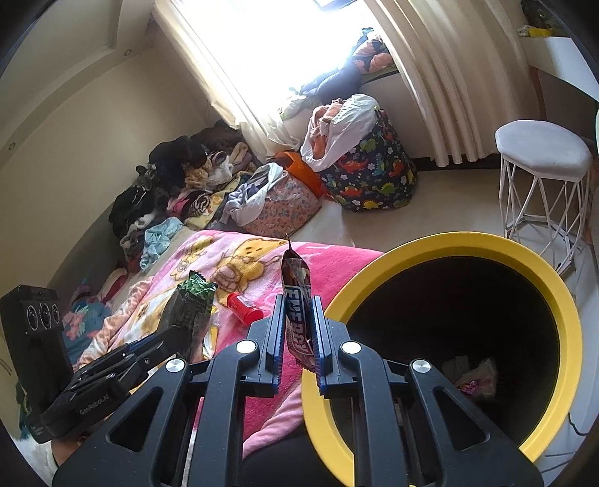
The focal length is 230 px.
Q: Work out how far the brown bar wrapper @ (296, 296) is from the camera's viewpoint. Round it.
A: Maybe 12 centimeters.
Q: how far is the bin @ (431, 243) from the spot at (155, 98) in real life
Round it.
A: It comes to 301 centimeters.
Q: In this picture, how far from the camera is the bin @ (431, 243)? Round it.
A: About 23 centimeters from the camera.
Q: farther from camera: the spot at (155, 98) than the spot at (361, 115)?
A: yes
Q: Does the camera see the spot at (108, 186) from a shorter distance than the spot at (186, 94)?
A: yes
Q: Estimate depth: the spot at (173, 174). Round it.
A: 156 centimeters.
